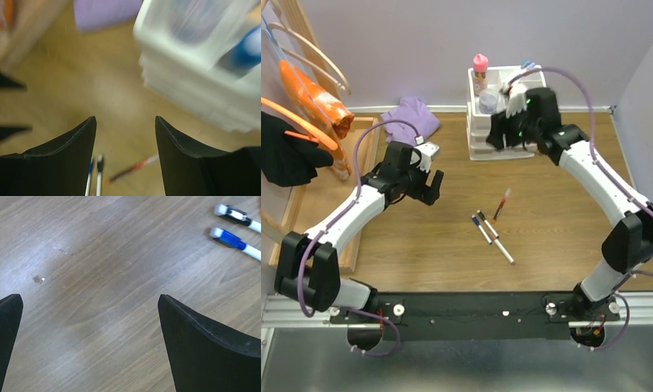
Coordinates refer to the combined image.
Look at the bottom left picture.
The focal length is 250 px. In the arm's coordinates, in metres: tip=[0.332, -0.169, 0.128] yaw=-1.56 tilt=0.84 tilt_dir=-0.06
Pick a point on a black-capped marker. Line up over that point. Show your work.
Black-capped marker: pixel (251, 223)
Spot straight below the gripper: (85, 283)
Gap right in the image ~ 0.178 m
Gap up in the image ~ 0.064 m
Image right, in the arm's axes = (cos(yaw), sin(yaw)) = (cos(-1.56), sin(-1.56)) = (0.011, -1.000)
Image up, in the arm's axes = (-sin(yaw), cos(yaw)) = (1.000, 0.011)
Move = gap right * image right + gap up * image up = 0.178 * (0.011, -1.000) + 0.064 * (1.000, 0.011) = (0.066, -0.177) m
Target = tip + move = (0.332, -0.169) + (0.066, -0.177) = (0.398, -0.346) m
Length of the move = sqrt(0.066**2 + (-0.177)**2) = 0.189 m
Lined up before the move (within 0.02 m)? 0.189 >= 0.02, so no
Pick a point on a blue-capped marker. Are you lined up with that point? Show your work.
Blue-capped marker: pixel (255, 250)
Spot straight below the gripper: (85, 283)
Gap right in the image ~ 0.183 m
Gap up in the image ~ 0.035 m
Image right, in the arm's axes = (cos(yaw), sin(yaw)) = (cos(-1.56), sin(-1.56)) = (0.011, -1.000)
Image up, in the arm's axes = (-sin(yaw), cos(yaw)) = (1.000, 0.011)
Move = gap right * image right + gap up * image up = 0.183 * (0.011, -1.000) + 0.035 * (1.000, 0.011) = (0.037, -0.183) m
Target = tip + move = (0.332, -0.169) + (0.037, -0.183) = (0.369, -0.352) m
Length of the move = sqrt(0.037**2 + (-0.183)**2) = 0.187 m
Lined up (within 0.02 m)? 0.187 >= 0.02, so no
